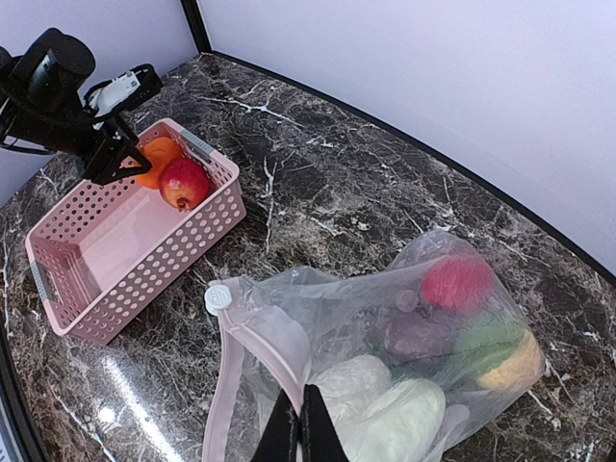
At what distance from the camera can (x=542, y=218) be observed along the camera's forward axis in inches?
15.69

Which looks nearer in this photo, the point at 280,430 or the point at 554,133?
the point at 280,430

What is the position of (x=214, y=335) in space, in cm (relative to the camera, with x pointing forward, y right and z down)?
(36.1, -9.8, 12.0)

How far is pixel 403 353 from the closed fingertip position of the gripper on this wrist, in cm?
24.1

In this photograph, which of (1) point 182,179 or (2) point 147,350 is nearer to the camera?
(2) point 147,350

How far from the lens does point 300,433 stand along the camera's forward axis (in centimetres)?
7.5

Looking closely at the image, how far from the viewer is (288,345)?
95mm

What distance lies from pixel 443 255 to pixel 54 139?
18.08 inches

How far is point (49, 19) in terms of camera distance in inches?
18.33

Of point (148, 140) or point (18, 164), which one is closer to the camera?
point (148, 140)

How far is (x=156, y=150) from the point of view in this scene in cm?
44.0

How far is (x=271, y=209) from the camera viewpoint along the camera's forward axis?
1.469 feet

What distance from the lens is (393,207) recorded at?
0.424 m

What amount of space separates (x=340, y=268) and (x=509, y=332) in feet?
0.687

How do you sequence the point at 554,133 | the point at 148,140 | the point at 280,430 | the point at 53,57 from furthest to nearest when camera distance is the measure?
1. the point at 148,140
2. the point at 554,133
3. the point at 53,57
4. the point at 280,430

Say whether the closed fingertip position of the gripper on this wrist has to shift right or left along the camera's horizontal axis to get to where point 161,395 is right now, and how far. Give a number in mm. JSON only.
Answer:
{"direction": "left", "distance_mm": 159}

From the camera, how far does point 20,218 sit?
0.525 metres

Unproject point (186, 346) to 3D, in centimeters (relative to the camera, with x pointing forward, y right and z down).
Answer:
(35.6, -13.2, 13.5)

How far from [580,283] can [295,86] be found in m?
0.591

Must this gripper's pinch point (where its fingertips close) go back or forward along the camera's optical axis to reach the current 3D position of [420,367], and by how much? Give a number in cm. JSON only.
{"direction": "forward", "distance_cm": 19.9}

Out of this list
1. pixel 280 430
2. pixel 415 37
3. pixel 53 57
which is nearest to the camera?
pixel 280 430

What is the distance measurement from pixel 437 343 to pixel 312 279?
6.10 inches

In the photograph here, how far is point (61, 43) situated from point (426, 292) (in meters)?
0.447

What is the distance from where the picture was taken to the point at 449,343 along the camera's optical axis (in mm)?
301

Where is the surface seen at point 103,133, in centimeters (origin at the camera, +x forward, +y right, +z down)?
(31.7, -22.1, -11.1)

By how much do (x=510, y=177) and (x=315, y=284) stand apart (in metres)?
0.323

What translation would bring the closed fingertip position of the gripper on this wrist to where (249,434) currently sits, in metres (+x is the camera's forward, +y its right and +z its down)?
(0.205, -0.052, 0.160)
